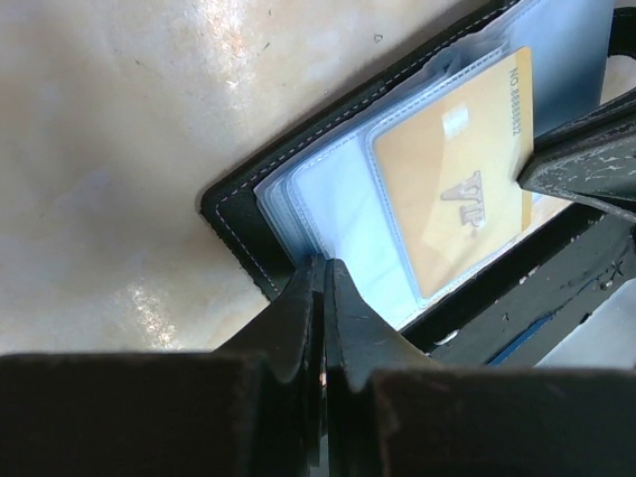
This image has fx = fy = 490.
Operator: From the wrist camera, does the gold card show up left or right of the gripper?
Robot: Right
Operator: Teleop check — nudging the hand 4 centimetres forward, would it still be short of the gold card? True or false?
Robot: False
